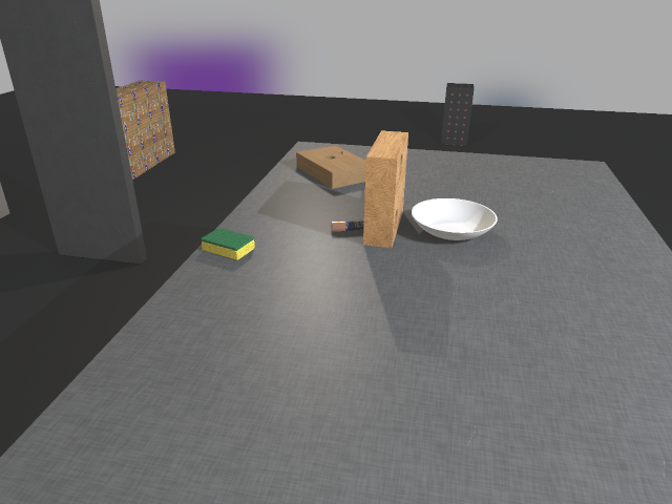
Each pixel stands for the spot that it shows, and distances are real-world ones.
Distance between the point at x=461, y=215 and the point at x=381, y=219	0.231 metres
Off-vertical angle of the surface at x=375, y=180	0°
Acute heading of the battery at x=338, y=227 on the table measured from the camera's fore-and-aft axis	81°
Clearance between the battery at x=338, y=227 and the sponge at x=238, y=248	0.168 metres
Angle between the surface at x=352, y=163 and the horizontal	1°
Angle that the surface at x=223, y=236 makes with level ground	0°
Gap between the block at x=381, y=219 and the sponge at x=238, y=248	0.216 metres
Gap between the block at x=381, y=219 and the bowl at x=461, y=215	0.025 metres
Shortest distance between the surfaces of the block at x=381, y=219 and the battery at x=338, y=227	0.008 metres
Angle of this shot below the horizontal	28°
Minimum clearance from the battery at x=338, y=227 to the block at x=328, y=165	0.232 metres
